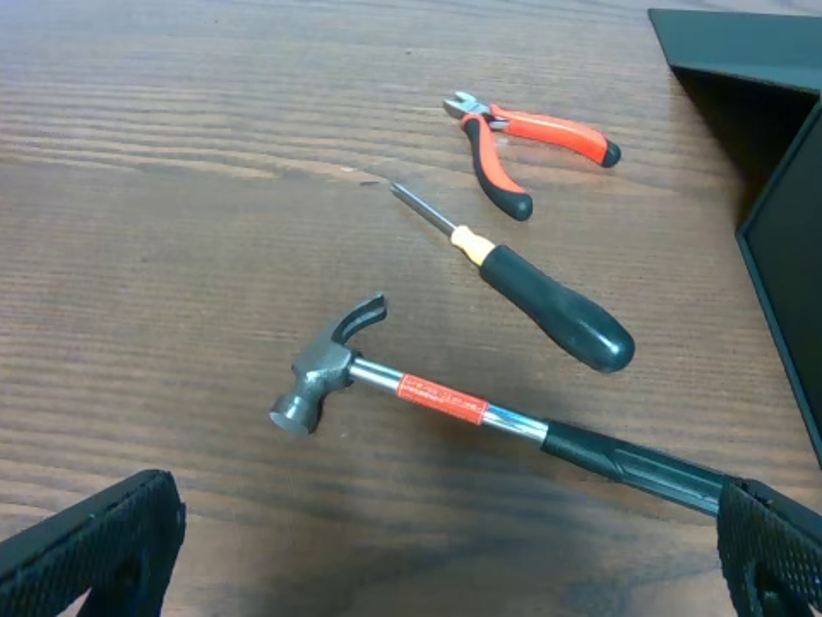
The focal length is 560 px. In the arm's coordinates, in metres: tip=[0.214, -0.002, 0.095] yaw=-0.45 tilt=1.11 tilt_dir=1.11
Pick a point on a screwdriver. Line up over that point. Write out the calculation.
Screwdriver: at (571, 317)
Spot straight below the gripper: (440, 611)
Error right in the picture ≈ 0.051 m
Error up in the picture ≈ 0.108 m
Picture right, in the arm's axes = (cos(yaw), sin(yaw)) = (cos(-0.45), sin(-0.45)) = (0.900, -0.435)
Picture up, in the arm's axes = (-sin(yaw), cos(yaw)) = (0.435, 0.900)
Move = error right * picture right + error up * picture up = 0.051 * (0.900, -0.435) + 0.108 * (0.435, 0.900) = (0.093, 0.075) m
Target = tip + move = (0.214, -0.002) + (0.093, 0.075) = (0.307, 0.073) m
Length of the move = sqrt(0.093^2 + 0.075^2) = 0.119 m
Lined up before the move (within 0.02 m)? 0.119 >= 0.02, so no
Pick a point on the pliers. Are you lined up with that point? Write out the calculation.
Pliers: at (487, 119)
Spot straight below the gripper: (440, 611)
Error right in the picture ≈ 0.020 m
Error up in the picture ≈ 0.254 m
Picture right, in the arm's axes = (cos(yaw), sin(yaw)) = (cos(-0.45), sin(-0.45)) = (0.900, -0.435)
Picture up, in the arm's axes = (-sin(yaw), cos(yaw)) = (0.435, 0.900)
Move = error right * picture right + error up * picture up = 0.020 * (0.900, -0.435) + 0.254 * (0.435, 0.900) = (0.128, 0.220) m
Target = tip + move = (0.214, -0.002) + (0.128, 0.220) = (0.342, 0.218) m
Length of the move = sqrt(0.128^2 + 0.220^2) = 0.255 m
Lined up (within 0.02 m)? 0.255 >= 0.02, so no
